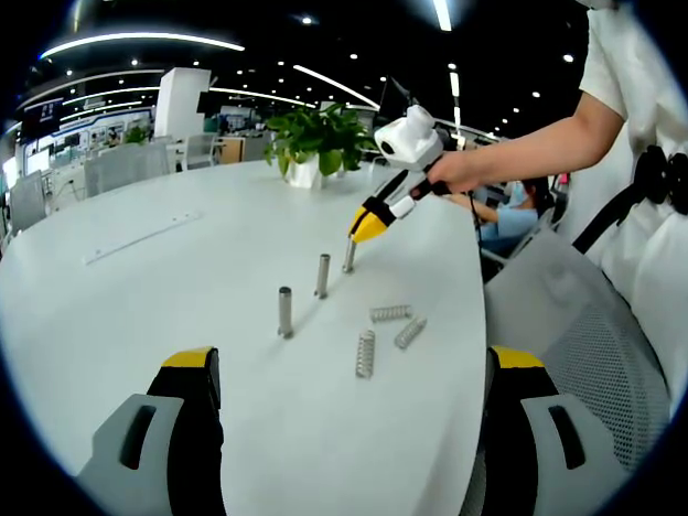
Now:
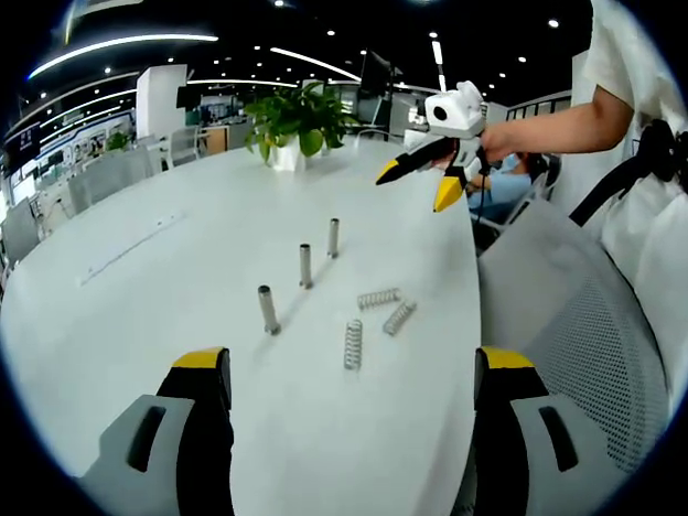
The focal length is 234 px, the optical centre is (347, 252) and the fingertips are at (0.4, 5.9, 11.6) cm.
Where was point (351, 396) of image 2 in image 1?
[360, 401]
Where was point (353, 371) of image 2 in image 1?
[364, 378]
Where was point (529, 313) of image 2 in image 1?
[533, 335]
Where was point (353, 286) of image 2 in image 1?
[366, 300]
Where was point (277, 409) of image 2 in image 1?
[285, 408]
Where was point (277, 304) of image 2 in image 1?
[293, 309]
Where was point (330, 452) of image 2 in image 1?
[336, 454]
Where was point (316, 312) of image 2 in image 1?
[330, 321]
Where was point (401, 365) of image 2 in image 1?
[410, 376]
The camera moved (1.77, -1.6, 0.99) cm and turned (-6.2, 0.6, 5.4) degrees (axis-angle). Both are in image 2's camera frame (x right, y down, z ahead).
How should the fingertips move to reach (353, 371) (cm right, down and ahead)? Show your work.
Same point in image 1: (364, 378)
Lens distortion: too large to triangulate
Depth by eye ≈ 19.6 cm
Right of the camera ≈ 0.6 cm
Down from the camera ≈ 11.0 cm
Offset = (right, down, depth) - fingertips = (0.6, 11.0, 19.6) - (0.4, 5.9, 11.6) = (0.2, 5.1, 8.0) cm
Between the fingers? no
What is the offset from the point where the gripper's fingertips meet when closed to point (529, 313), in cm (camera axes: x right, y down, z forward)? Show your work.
Same point in image 1: (533, 335)
Lens distortion: too large to triangulate
Depth by eye ≈ 21.6 cm
Right of the camera ≈ 22.4 cm
Down from the camera ≈ 7.6 cm
Offset = (right, down, depth) - fingertips = (22.4, 7.6, 21.6) - (0.4, 5.9, 11.6) = (22.0, 1.7, 10.0) cm
Between the fingers? no
